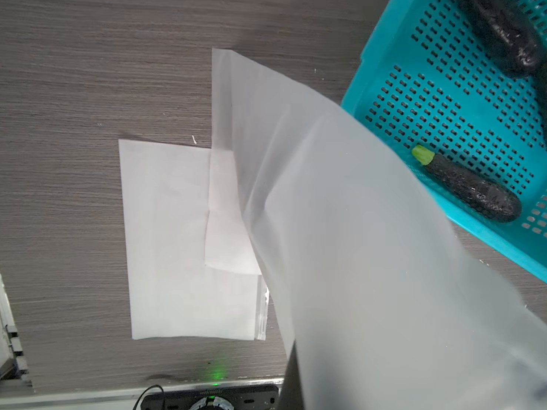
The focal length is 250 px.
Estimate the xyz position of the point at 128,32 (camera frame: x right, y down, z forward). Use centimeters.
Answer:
(-15.0, -17.2, 28.4)

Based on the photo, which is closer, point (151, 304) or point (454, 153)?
point (454, 153)

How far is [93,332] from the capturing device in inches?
14.82

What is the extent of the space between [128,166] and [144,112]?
6.2 centimetres

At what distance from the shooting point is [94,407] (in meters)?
0.403

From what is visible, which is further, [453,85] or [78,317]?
[78,317]

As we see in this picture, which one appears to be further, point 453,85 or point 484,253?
point 484,253

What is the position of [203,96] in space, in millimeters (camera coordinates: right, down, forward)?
(-77, -116, 296)

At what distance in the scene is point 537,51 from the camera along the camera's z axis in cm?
22.7

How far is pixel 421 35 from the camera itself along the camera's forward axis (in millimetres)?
262

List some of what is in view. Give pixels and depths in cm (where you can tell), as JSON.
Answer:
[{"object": "green stem", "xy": [423, 155], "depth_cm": 28.2}, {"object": "bag", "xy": [389, 254]}]

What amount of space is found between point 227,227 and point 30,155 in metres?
0.227

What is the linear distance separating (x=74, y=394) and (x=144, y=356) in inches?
4.42

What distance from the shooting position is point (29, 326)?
14.81 inches

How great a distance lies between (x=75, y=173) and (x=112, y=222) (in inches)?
2.56

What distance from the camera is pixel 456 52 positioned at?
26.4 cm

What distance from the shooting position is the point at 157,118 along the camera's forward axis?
1.000 ft

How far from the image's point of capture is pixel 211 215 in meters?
0.330
